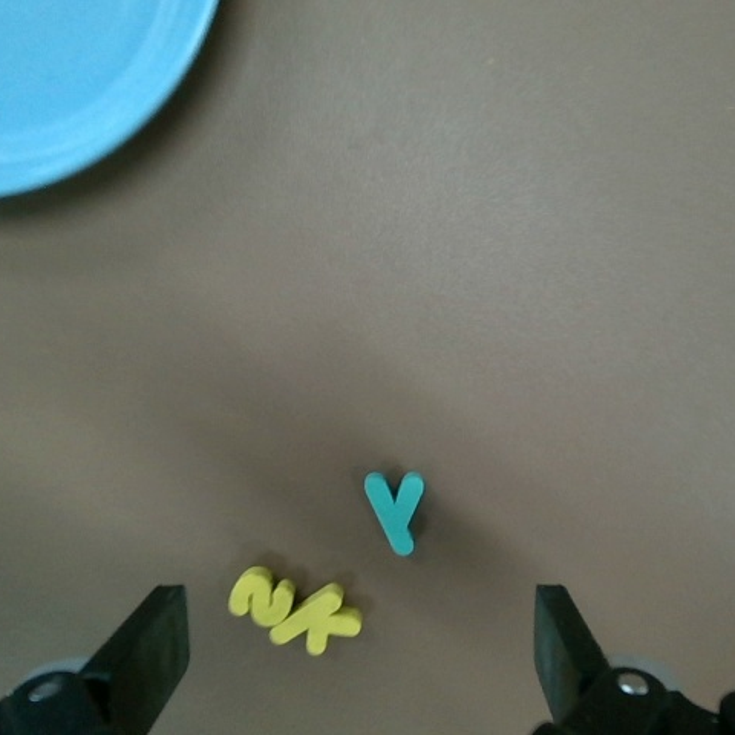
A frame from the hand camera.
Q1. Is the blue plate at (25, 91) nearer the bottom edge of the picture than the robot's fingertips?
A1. No.

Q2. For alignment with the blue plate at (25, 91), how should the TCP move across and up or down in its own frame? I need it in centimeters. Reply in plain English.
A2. The alignment correction needed for the blue plate at (25, 91) in the tool frame is 12.6 cm to the left and 16.0 cm up.

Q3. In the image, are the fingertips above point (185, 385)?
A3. No.

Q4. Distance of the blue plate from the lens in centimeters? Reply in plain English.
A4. The camera sees the blue plate at a depth of 21.4 cm.

